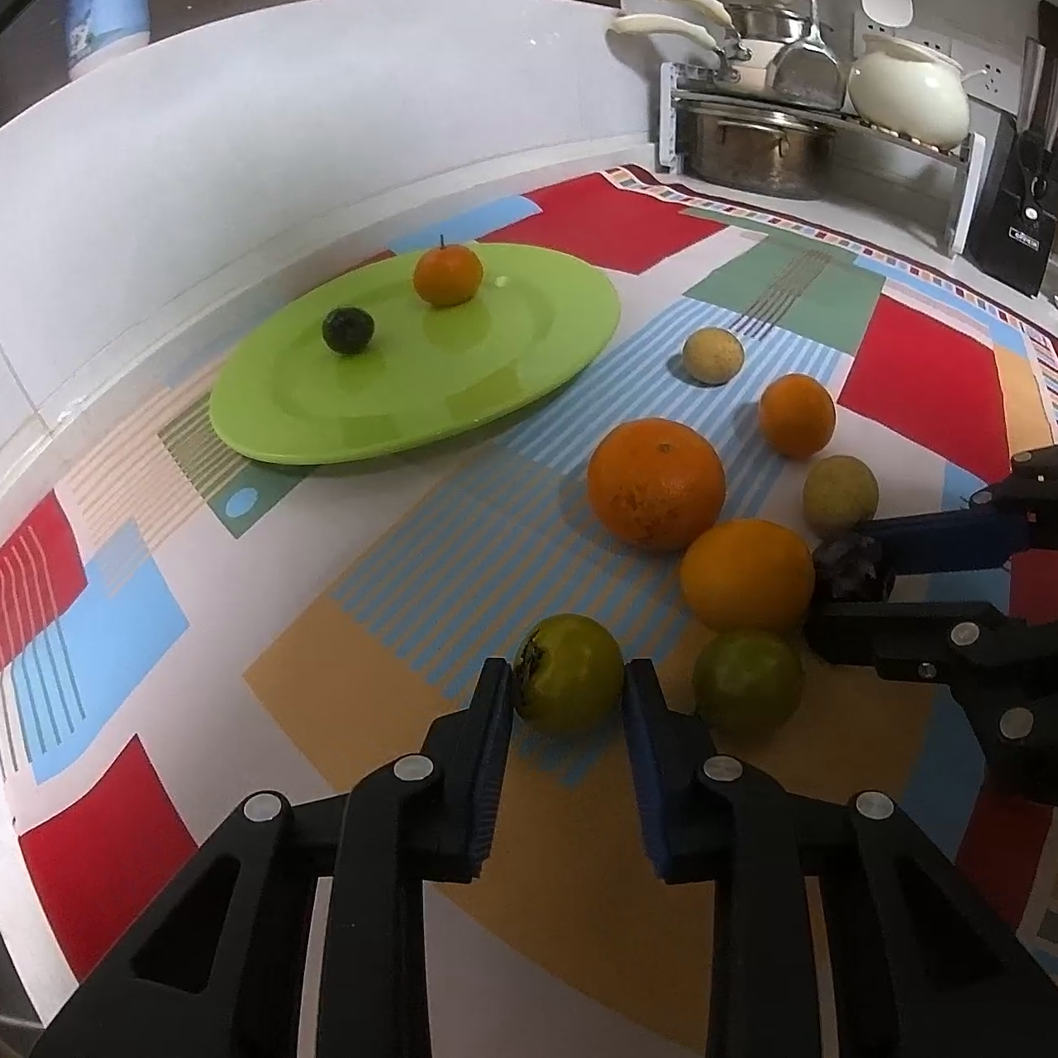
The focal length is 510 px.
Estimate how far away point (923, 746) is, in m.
0.11
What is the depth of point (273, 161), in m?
0.23
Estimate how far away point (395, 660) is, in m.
0.14
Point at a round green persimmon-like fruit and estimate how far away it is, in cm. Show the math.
Location: (569, 672)
Endpoints: (563, 613), (574, 733)
Apparent size = sqrt((574 - 563)**2 + (733 - 613)**2) = 121 px
True size ~ 2.8 cm
Distance from the camera = focal length * true size / apparent size = 510 * 2.8 / 121 = 11.8 cm
